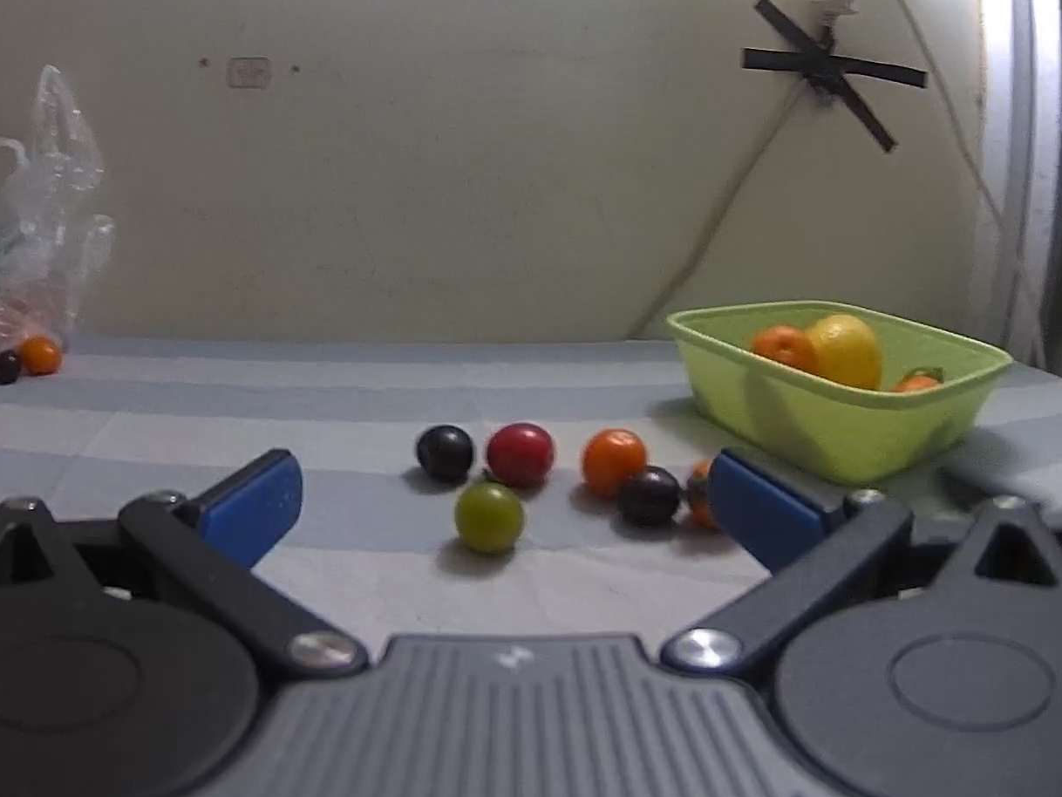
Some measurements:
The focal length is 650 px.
If this photo were flipped upside down, would the green tomato @ <490, 518> appear below the yellow citrus?
(A) no
(B) yes
-> A
Suppose the green tomato @ <490, 518> is moved to where the yellow citrus now sits. Which way does it go in the image, right or left?
(A) left
(B) right
-> B
Someone meant to say 'the left one' of the green tomato @ <490, 518> and the yellow citrus, as the camera sees them, but said 'the right one' by mistake. Which did they intend, the green tomato @ <490, 518> or the yellow citrus?
(A) the green tomato
(B) the yellow citrus
-> A
